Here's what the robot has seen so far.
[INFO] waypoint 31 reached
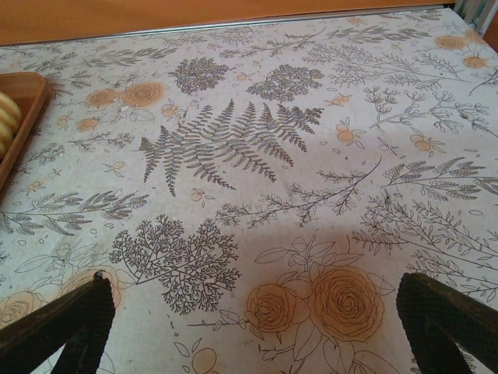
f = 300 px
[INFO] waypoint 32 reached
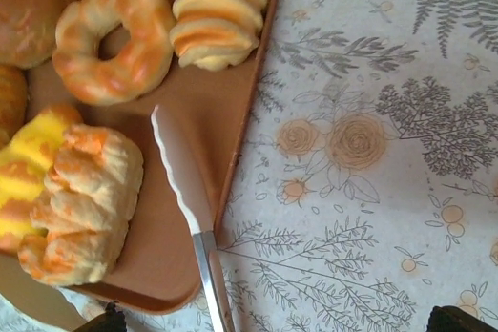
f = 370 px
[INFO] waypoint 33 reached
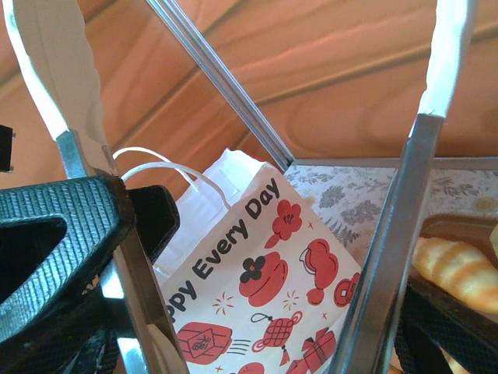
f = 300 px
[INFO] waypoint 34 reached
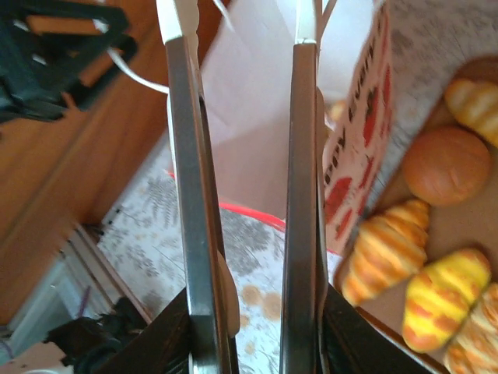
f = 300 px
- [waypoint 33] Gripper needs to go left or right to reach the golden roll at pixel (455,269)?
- right
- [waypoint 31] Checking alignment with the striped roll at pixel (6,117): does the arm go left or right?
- left
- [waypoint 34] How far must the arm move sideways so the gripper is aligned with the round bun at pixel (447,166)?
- 22.1 cm right
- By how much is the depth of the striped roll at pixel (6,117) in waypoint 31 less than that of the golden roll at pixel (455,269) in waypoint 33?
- 9.7 cm
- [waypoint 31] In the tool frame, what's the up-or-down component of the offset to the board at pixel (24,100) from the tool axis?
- 1.8 cm up
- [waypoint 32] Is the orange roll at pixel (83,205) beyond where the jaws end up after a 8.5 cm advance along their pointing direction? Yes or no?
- yes
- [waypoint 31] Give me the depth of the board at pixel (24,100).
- approximately 28.7 cm
